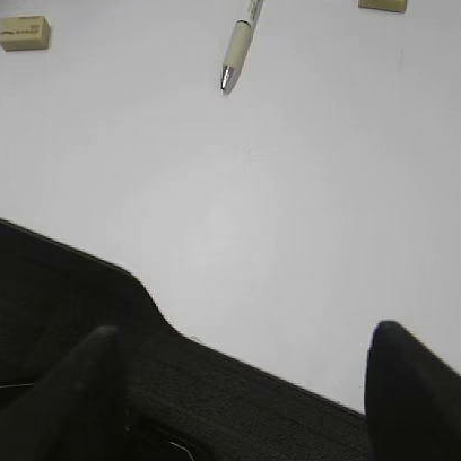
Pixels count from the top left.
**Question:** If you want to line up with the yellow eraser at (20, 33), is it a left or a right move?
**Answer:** I'd say left.

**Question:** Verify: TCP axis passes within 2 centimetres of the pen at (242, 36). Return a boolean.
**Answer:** false

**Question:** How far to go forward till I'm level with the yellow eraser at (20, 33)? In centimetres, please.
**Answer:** The yellow eraser at (20, 33): 33.1 centimetres.

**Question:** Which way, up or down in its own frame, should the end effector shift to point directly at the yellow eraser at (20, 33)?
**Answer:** Shift up.

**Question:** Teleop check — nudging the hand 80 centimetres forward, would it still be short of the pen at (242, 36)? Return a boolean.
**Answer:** false

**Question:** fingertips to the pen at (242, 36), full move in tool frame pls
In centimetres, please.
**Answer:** It's 0.3 centimetres to the right, 4.8 centimetres up and 31.6 centimetres forward in the gripper's frame.

